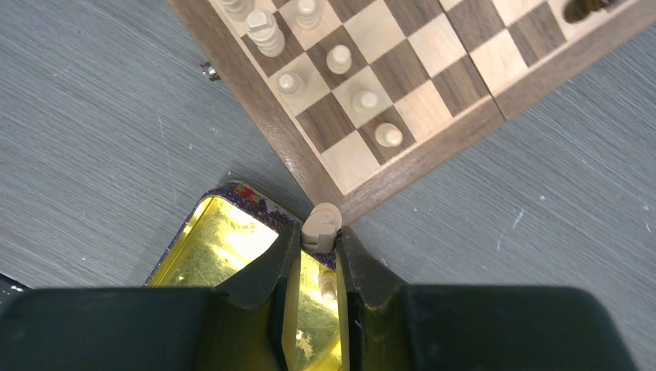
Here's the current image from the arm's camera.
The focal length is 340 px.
Question: How far does the spot at pixel x=100, y=239 lie from the point of view of this shot?
Answer: 268 mm

Question: How far does the spot at pixel x=400, y=154 lie from the point of view of this shot?
Answer: 234 mm

Question: How far does the spot at pixel x=184, y=243 lie from the point of view of this shot?
Answer: 230 mm

